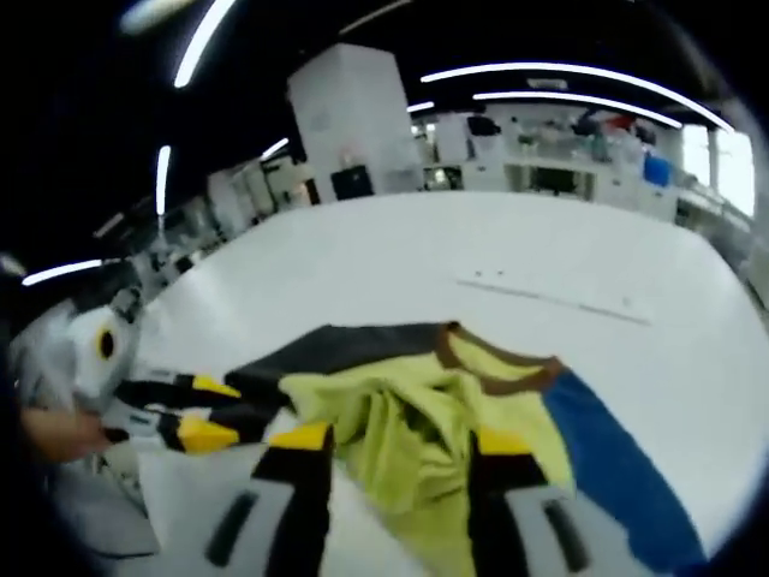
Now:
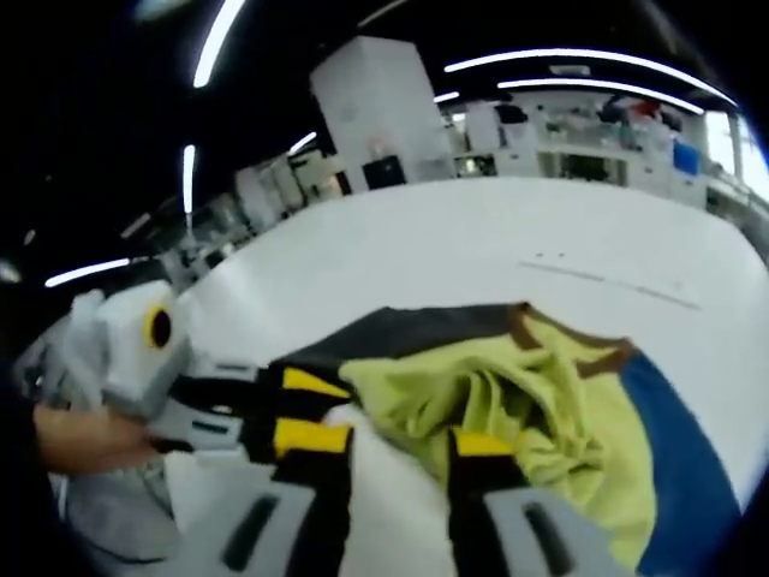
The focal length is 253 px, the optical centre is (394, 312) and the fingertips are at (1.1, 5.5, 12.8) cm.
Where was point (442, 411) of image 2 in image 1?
[354, 423]
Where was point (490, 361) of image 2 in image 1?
[390, 381]
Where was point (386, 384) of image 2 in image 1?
[315, 396]
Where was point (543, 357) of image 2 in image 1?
[449, 378]
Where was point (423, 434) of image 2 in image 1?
[343, 441]
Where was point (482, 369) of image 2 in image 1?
[383, 389]
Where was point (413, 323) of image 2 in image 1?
[351, 341]
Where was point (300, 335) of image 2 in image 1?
[258, 346]
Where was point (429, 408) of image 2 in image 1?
[341, 420]
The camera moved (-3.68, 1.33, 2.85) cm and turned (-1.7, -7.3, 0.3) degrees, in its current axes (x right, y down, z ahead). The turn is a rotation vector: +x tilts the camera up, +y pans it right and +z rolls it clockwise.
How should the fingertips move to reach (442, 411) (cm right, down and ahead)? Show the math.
In image 1: (354, 423)
Lens distortion: too large to triangulate
Depth ≈ 15.3 cm
Right of the camera ≈ 3.1 cm
Down from the camera ≈ 6.4 cm
Offset = (right, down, depth) - fingertips = (3.1, 6.4, 15.3) - (1.1, 5.5, 12.8) = (2.0, 0.9, 2.5) cm
Between the fingers? no
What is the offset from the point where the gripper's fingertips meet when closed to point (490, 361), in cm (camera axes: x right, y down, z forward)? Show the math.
In image 1: (390, 381)
Lens distortion: too large to triangulate
Depth ≈ 13.9 cm
Right of the camera ≈ 5.7 cm
Down from the camera ≈ 2.9 cm
Offset = (right, down, depth) - fingertips = (5.7, 2.9, 13.9) - (1.1, 5.5, 12.8) = (4.6, -2.6, 1.1) cm
Between the fingers? no
